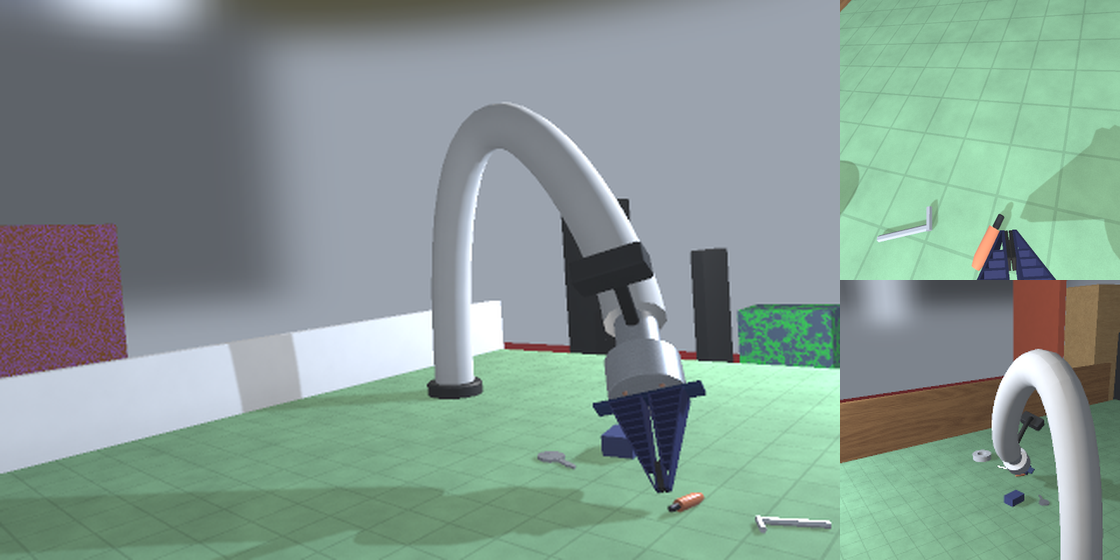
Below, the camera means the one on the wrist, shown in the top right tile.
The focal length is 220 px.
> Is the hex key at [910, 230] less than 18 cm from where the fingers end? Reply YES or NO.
YES
